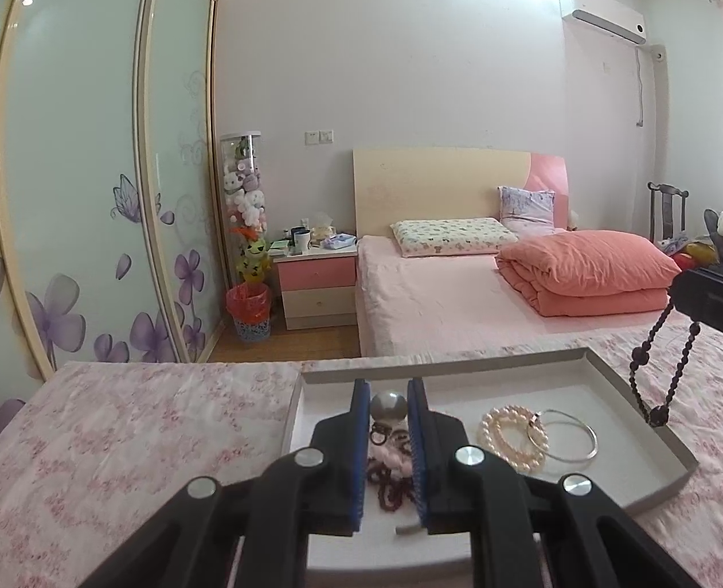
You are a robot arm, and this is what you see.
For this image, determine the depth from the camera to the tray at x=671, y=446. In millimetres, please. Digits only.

195

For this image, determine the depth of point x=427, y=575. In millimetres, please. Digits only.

160

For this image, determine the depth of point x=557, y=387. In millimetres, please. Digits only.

335

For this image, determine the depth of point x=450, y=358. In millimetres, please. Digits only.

417

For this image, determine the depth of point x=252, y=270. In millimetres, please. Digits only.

2084

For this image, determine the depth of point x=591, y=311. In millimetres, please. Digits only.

1098

